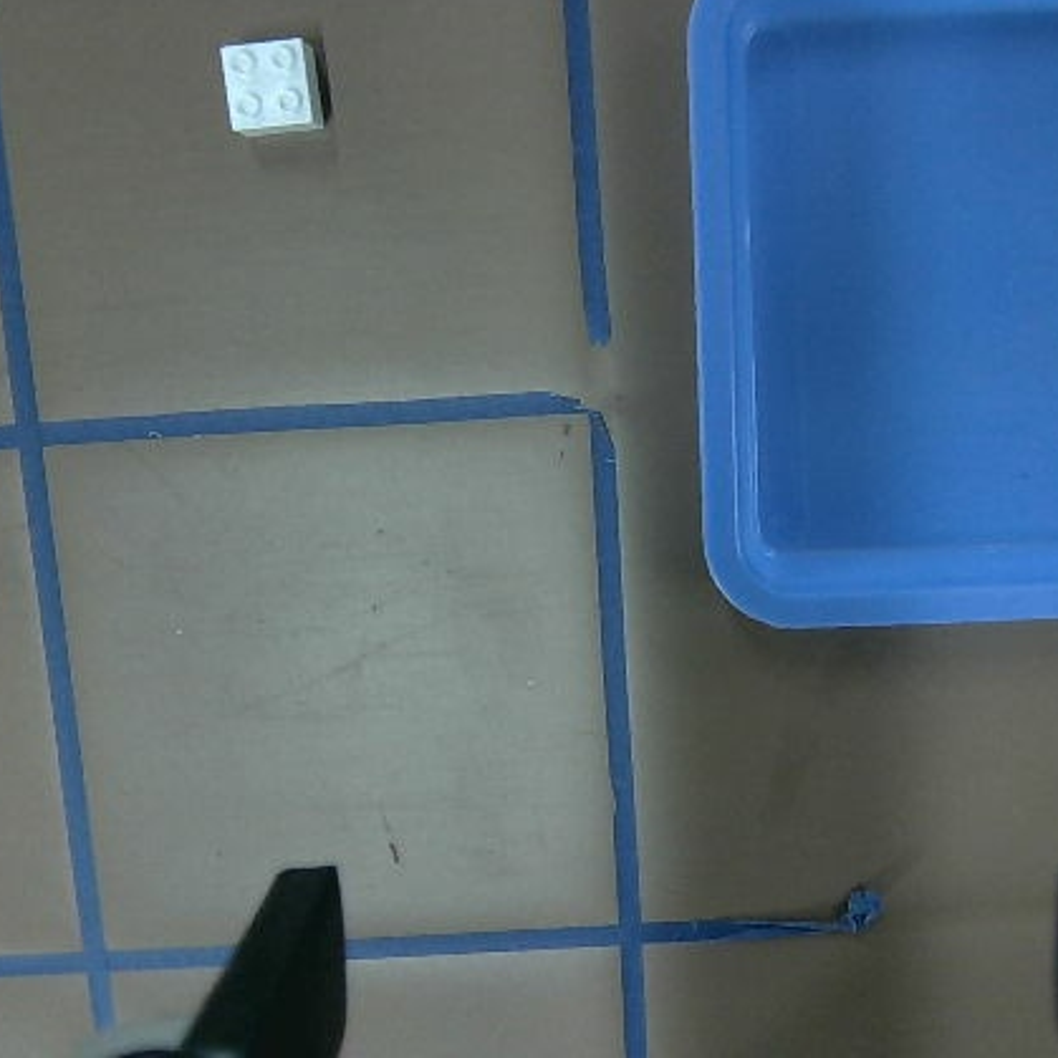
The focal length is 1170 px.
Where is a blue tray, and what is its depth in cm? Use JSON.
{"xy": [1054, 210], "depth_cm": 47.7}
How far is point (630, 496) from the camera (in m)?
0.496
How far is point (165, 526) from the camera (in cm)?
50.0
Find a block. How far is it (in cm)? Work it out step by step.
Pixel: (268, 74)
Endpoints: (224, 92), (317, 81)
Size in the image = √((317 - 224)² + (92 - 81)²) = 94 px
Real size ≈ 3.8 cm
Distance from the camera = focal length × real size / size in the image = 1170 × 3.8 / 94 = 47.3 cm
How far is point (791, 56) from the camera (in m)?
0.469
